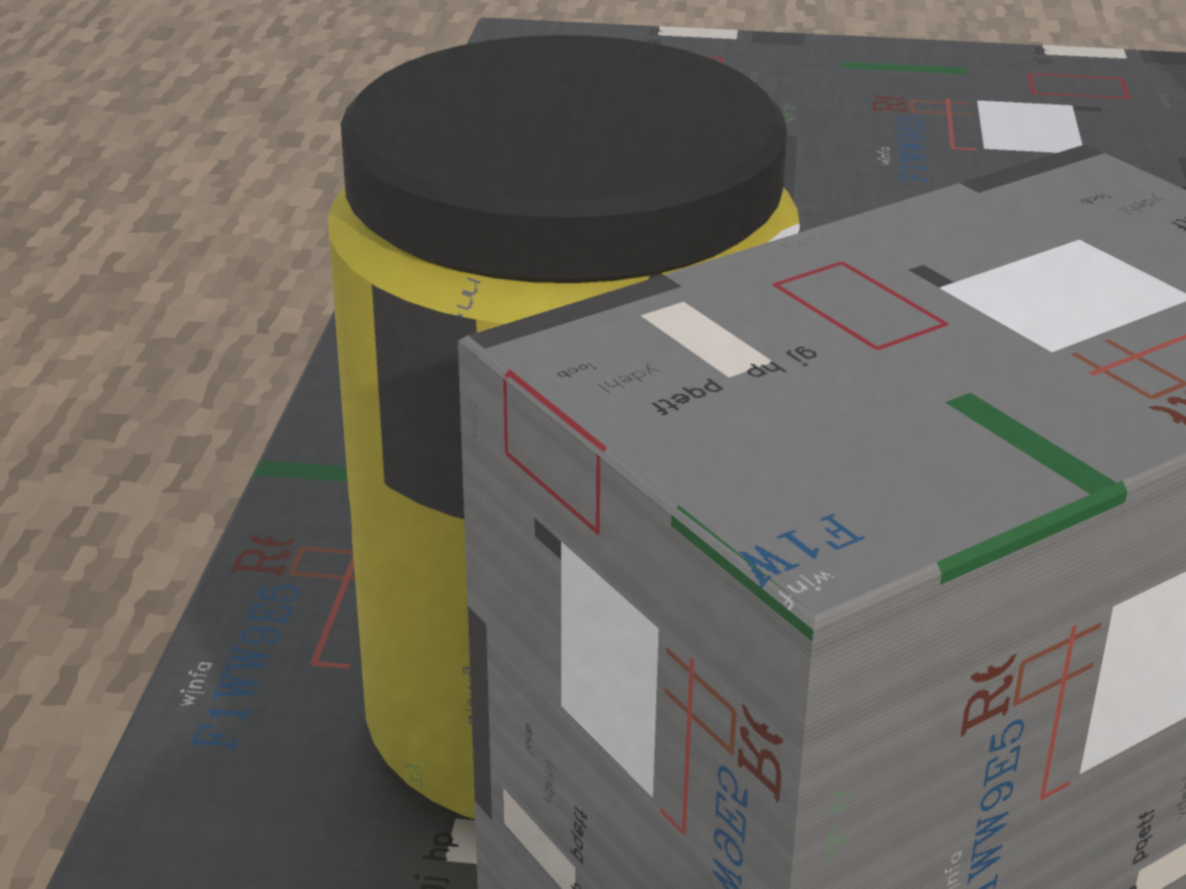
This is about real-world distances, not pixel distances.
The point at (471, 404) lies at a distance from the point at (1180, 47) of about 3.5m.
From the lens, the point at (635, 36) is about 0.8m away.
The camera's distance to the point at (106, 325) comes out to 2.5m.
